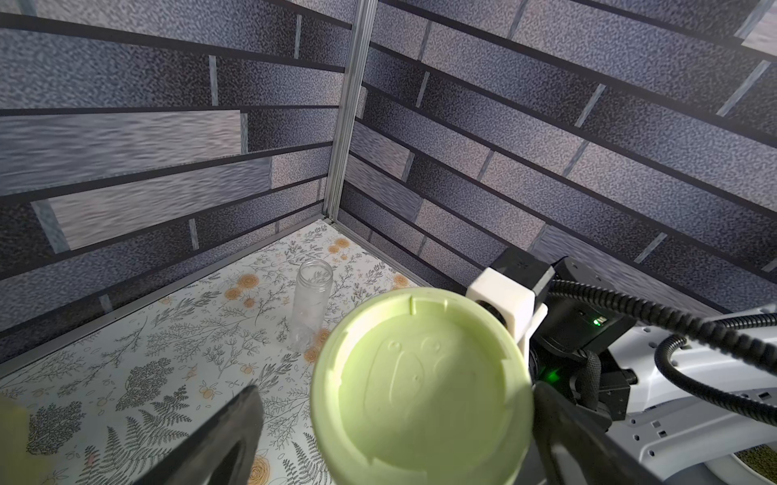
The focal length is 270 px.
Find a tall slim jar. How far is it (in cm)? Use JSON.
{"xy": [314, 275], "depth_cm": 42.3}
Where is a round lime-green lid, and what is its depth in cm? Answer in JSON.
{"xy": [422, 405], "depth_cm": 9.3}
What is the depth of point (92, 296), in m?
0.441
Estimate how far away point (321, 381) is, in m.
0.092
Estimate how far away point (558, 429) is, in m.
0.079
